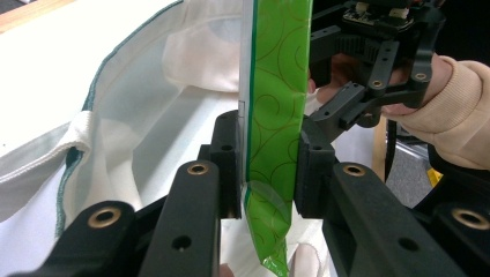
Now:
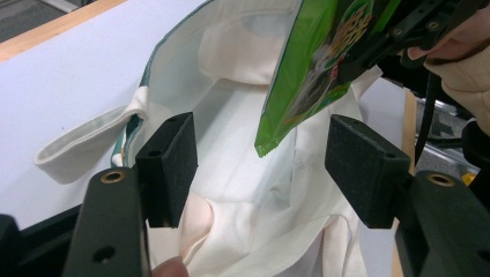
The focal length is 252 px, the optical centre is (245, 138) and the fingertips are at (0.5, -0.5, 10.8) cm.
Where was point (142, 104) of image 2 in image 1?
[82, 134]
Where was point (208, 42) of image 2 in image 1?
[173, 48]
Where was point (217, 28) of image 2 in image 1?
[182, 34]
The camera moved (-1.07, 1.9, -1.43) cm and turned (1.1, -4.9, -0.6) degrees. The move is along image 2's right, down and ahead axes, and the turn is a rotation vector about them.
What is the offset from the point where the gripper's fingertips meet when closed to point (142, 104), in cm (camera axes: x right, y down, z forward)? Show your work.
Same point in image 1: (82, 134)
Lens distortion: small
Corrected for the turn = (82, 134) rotated by (-1.1, 4.9, 0.6) degrees = (111, 137)
Parallax in y = 137 - 104 = 33 px
Pixels from centre = 137 - 138 = -1 px
Depth = (focal length * move down - pixels from centre * move ahead) / parallax = (252 * 1.9 - (-1) * (-1.43)) / 33 = (478.8 - 1.43) / 33 = 477.37 / 33 = 14.5 cm
Right of the camera = (x - centre x) * depth / focal length = (142 - 245) * 14.5 / 252 = -5.9 cm
Down from the camera = (y - centre y) * depth / focal length = (104 - 138) * 14.5 / 252 = -2.0 cm
From the fingertips = (right, down, depth) - fingertips = (-5.9, -2.0, 14.5) - (0.5, -0.5, 10.8) = (-6.4, -1.5, 3.7) cm
Is that point where the fingertips would close? no
